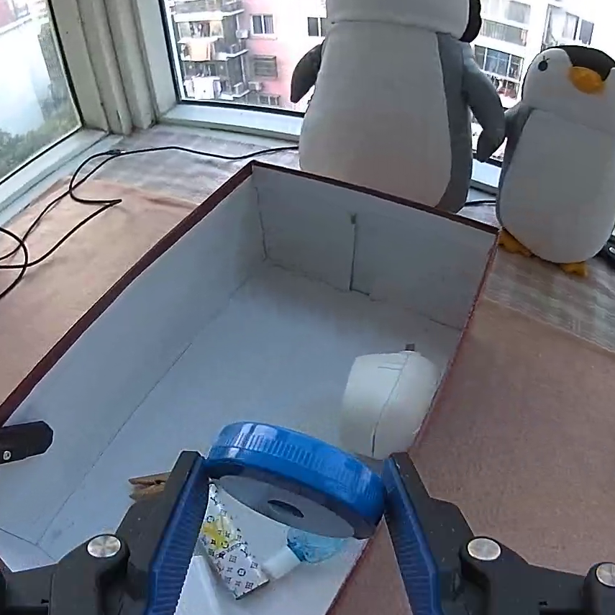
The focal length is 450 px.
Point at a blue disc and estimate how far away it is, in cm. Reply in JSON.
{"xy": [288, 476], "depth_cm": 9.6}
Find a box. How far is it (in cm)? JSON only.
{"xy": [248, 313], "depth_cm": 35.4}
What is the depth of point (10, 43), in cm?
40.7
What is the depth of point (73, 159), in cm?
56.0
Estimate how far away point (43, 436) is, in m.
0.215
